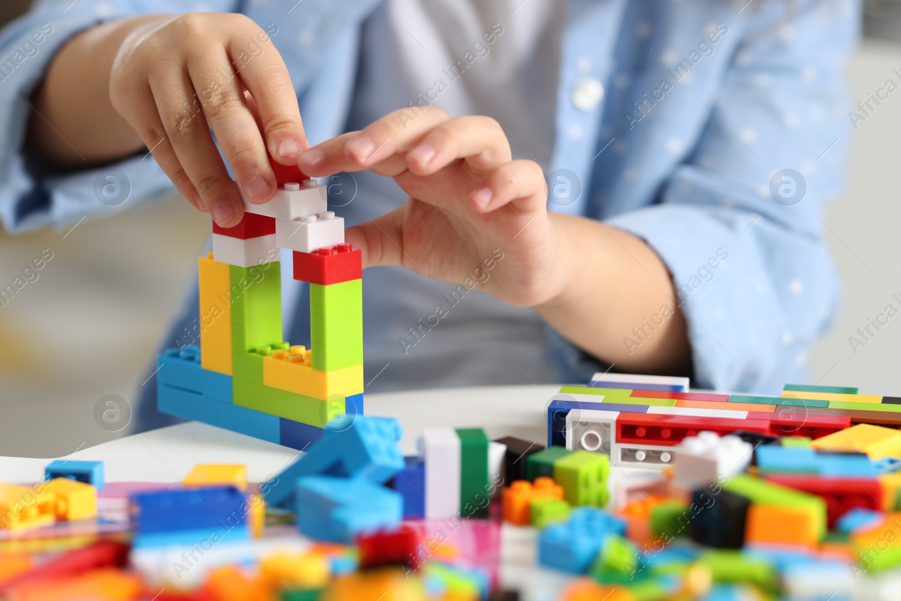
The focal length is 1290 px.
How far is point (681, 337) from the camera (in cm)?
46.4
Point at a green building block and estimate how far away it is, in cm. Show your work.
Position in the image: (286, 403)
Edges: (232, 391), (342, 414)
Size in pixels = sqrt((342 - 232)**2 + (414 - 391)**2) = 112 px
Physical size ~ 3.3 cm
Distance = focal length * physical size / size in pixels = 1290 * 3.3 / 112 = 38.0 cm
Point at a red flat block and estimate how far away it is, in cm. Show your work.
Position in the image: (678, 427)
Edges: (616, 429), (768, 425)
Size in pixels = sqrt((768 - 616)**2 + (429 - 425)**2) = 152 px
Physical size ~ 4.1 cm
Distance = focal length * physical size / size in pixels = 1290 * 4.1 / 152 = 34.8 cm
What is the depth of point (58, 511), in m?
0.317
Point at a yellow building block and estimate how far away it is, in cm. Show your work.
Position in the image: (214, 315)
Edges: (211, 252), (218, 372)
Size in pixels = sqrt((218 - 211)**2 + (372 - 252)**2) = 120 px
Physical size ~ 3.6 cm
Distance = focal length * physical size / size in pixels = 1290 * 3.6 / 120 = 38.7 cm
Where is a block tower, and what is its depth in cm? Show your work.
Position in the image: (254, 324)
Edges: (246, 432), (311, 180)
Size in pixels = sqrt((311 - 246)**2 + (432 - 180)**2) = 260 px
Physical size ~ 7.5 cm
Distance = focal length * physical size / size in pixels = 1290 * 7.5 / 260 = 37.2 cm
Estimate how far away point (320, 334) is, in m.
0.358
